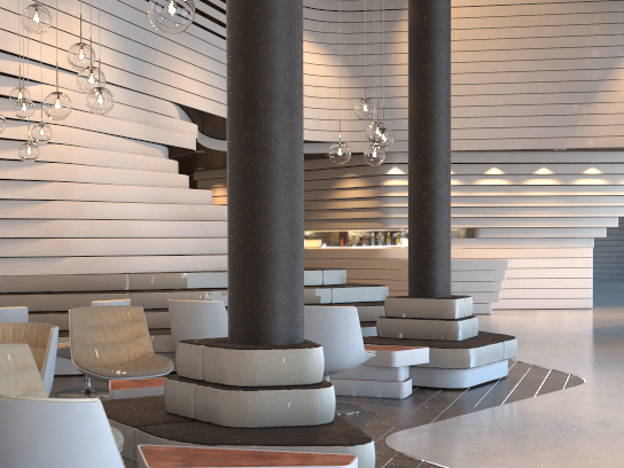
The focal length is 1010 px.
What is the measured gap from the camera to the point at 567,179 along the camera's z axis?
17831 millimetres

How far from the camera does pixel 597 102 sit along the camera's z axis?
16787 millimetres

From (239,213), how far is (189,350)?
2.31 ft

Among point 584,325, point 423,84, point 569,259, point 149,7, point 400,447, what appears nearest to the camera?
point 149,7

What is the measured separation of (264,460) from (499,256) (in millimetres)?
14770

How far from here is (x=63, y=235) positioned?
9.56 metres

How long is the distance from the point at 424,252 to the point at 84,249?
3267mm

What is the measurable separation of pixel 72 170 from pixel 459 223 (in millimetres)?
9575

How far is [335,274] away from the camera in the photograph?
1100 centimetres

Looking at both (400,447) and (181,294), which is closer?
(400,447)

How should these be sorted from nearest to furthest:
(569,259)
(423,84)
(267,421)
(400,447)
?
(267,421)
(400,447)
(423,84)
(569,259)

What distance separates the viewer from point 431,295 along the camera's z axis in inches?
355

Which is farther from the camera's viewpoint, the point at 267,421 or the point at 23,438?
the point at 267,421

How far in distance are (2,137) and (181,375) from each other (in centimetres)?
485

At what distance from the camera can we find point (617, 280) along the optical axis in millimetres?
31980

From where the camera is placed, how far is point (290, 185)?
191 inches

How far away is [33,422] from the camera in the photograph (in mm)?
2784

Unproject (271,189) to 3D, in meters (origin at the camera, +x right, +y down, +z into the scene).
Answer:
(-0.19, -0.21, 4.80)

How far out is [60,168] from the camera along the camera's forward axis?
955 cm

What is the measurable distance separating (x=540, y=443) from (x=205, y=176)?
50.4 feet

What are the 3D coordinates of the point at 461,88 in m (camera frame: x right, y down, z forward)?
(2.43, -2.37, 16.95)

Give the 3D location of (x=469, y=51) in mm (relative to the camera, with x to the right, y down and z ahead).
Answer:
(2559, -2986, 16989)
